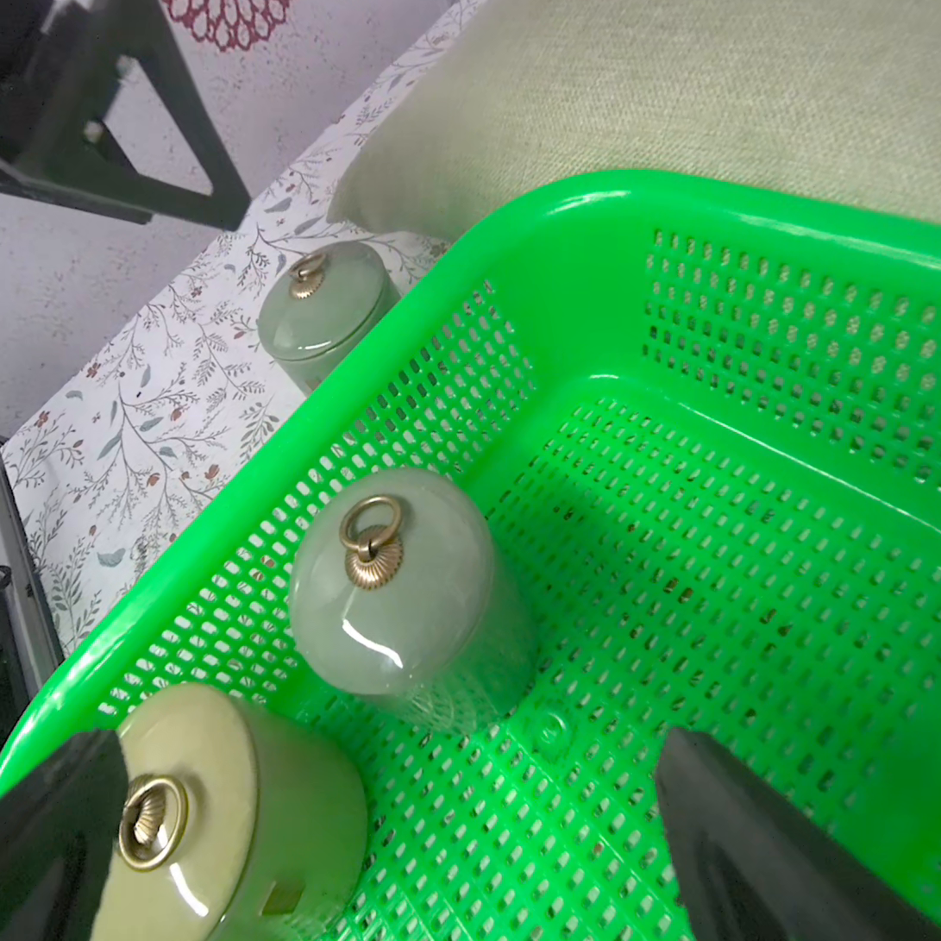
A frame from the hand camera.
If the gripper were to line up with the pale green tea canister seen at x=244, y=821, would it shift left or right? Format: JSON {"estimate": "left"}
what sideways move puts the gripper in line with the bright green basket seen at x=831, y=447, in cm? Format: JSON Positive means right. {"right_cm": 18.1}
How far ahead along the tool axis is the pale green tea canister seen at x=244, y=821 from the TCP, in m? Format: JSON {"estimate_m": 0.051}
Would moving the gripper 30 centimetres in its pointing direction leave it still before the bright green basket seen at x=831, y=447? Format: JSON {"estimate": false}
